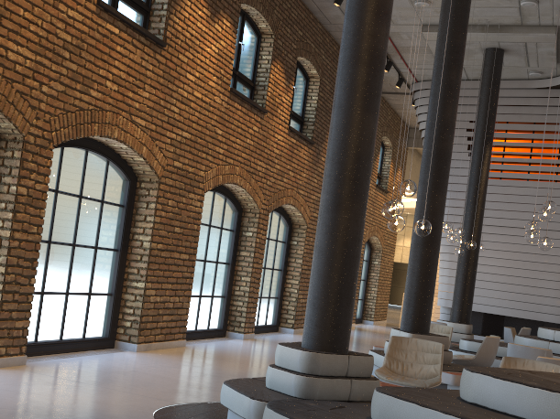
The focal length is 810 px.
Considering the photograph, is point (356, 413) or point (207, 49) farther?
point (207, 49)

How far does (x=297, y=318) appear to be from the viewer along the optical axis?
1653 centimetres

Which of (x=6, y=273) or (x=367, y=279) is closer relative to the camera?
(x=6, y=273)

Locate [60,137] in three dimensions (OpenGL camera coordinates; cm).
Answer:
(-224, 74, -816)

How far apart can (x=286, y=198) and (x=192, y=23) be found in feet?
16.5

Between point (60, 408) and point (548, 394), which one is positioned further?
point (60, 408)

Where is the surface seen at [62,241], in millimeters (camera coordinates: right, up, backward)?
(-2458, -367, -8991)

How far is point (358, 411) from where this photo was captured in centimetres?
467

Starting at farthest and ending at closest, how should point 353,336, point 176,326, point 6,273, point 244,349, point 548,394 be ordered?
point 353,336, point 244,349, point 176,326, point 6,273, point 548,394

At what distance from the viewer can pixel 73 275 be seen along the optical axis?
9270mm

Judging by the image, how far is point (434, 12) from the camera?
48.1 ft

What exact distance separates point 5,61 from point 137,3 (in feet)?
9.57

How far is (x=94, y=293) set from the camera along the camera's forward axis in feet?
31.9

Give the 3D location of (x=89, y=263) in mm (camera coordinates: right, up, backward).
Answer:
(-2292, -655, -9566)

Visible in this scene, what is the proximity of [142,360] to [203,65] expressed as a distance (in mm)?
4219

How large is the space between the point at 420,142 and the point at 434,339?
15735 millimetres

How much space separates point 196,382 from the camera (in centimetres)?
834

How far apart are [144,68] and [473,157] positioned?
8.15 m

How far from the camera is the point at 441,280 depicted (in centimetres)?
1934

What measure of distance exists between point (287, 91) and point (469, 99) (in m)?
6.09

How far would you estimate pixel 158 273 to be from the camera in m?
10.5

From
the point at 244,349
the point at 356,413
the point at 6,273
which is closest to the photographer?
the point at 356,413

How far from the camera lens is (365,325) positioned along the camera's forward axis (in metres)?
23.0
